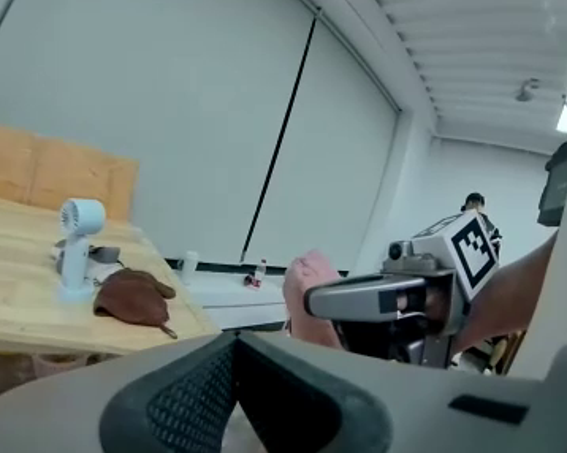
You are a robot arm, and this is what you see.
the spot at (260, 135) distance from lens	149 cm.
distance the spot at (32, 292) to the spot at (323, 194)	203 cm.
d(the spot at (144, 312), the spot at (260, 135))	136 cm.
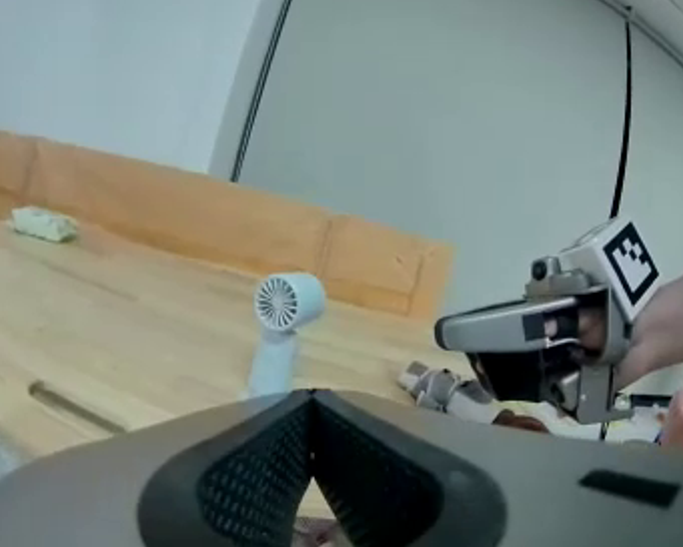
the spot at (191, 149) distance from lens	88 cm.
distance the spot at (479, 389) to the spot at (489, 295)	85 cm.
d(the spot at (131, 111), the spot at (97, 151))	19 cm.
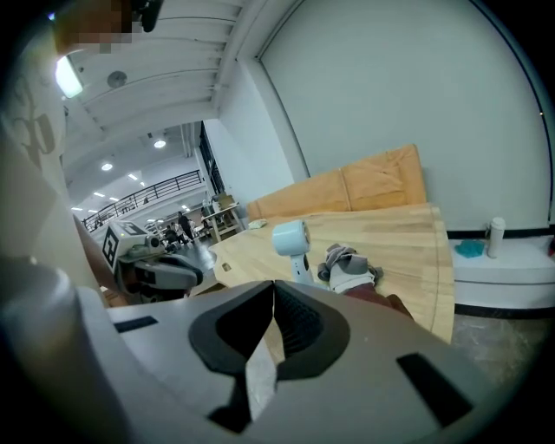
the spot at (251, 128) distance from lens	130 cm.
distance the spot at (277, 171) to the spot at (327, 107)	70 cm.
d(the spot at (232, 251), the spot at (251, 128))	131 cm.
